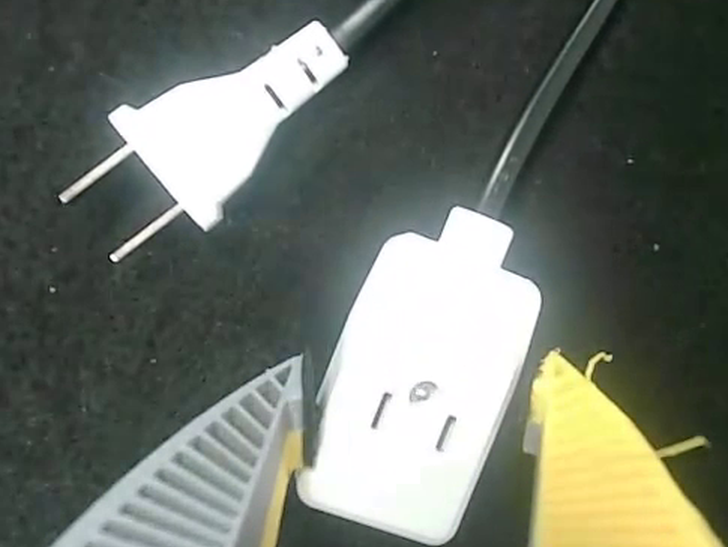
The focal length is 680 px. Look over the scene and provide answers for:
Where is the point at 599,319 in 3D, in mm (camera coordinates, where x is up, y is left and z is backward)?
(-9, -49, -140)

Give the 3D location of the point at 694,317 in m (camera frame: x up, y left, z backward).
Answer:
(-0.009, -0.069, -0.142)

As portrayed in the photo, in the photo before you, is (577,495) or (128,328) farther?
(128,328)

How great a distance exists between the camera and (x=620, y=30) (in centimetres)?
13.5

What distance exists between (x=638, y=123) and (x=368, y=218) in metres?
0.058

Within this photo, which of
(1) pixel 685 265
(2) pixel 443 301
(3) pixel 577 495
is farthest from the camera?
(1) pixel 685 265

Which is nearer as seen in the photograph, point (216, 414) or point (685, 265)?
point (216, 414)

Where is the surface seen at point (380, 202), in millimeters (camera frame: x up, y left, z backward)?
(14, -3, -134)

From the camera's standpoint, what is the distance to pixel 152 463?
3.81 inches

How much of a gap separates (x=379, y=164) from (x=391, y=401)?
0.151ft

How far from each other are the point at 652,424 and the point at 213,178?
10.2 centimetres

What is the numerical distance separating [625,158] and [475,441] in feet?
0.211

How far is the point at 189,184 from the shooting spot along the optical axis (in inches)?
4.67

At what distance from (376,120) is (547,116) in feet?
0.112

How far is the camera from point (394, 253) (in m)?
0.120

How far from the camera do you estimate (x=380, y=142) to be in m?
0.133

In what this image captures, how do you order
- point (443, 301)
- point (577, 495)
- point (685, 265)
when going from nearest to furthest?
point (577, 495) → point (443, 301) → point (685, 265)

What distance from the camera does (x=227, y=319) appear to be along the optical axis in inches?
5.28

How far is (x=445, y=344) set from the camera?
0.394 ft

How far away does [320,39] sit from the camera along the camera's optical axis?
0.119 meters

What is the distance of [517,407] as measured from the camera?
0.139 metres

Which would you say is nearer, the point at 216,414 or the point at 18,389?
the point at 216,414

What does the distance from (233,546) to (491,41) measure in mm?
101
